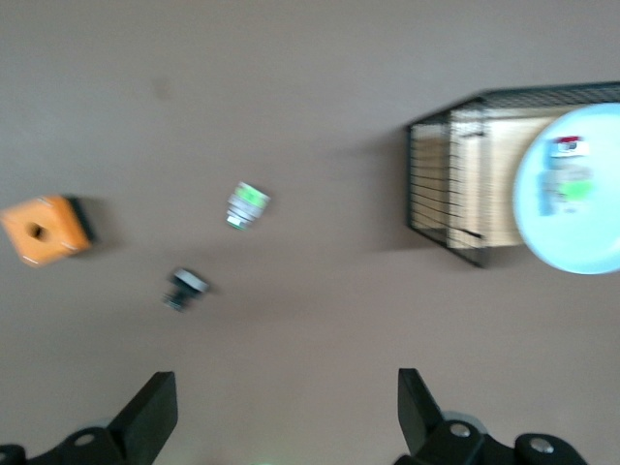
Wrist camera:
What distance separates the button at (564, 174) from the plate at (573, 203)? Report lengths in mm. Just the number. 36
I need to know which is nearer the camera, the plate at (573, 203) or the surface at (38, 294). plate at (573, 203)
Estimate the distance from the camera to the button at (564, 174). Report lengths in mm. Just the number. 412
If I'm looking through this camera, how far away is the surface at (98, 391)? Report lengths in mm. Just the number. 630
